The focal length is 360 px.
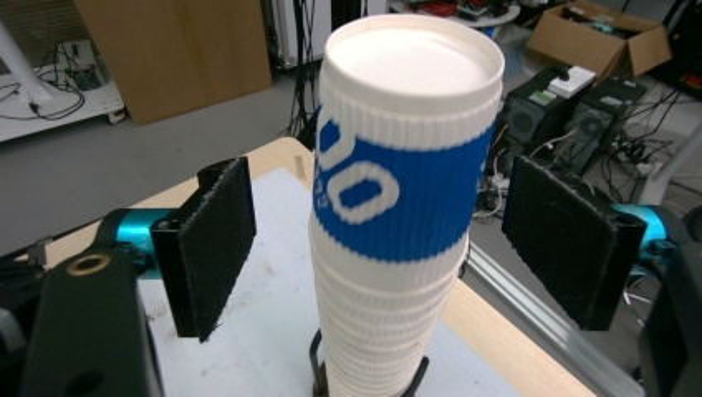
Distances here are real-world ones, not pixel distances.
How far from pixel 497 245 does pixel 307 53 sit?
0.964 m

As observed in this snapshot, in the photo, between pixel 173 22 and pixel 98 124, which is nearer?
pixel 173 22

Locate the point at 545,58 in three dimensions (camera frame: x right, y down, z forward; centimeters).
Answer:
(119.4, -85.4, 219.4)

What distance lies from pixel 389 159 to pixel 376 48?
0.040 metres

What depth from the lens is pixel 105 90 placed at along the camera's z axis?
1805mm

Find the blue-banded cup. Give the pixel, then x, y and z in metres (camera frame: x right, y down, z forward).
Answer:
(406,166), at (0.017, -0.010, 0.109)

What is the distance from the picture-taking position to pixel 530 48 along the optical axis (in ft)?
7.137

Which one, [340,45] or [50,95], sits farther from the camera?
[50,95]

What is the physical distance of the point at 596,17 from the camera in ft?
6.914

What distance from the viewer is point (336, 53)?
0.113 m

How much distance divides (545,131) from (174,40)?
162.3 cm

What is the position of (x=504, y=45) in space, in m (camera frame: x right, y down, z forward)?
(1.046, -1.041, 2.446)

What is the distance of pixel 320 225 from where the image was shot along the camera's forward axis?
15.0cm

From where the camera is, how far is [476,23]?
2354 mm

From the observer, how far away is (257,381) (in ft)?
1.286

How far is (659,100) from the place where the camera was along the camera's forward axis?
1992mm

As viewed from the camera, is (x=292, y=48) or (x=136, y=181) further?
(x=292, y=48)

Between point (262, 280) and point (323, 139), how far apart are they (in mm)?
393
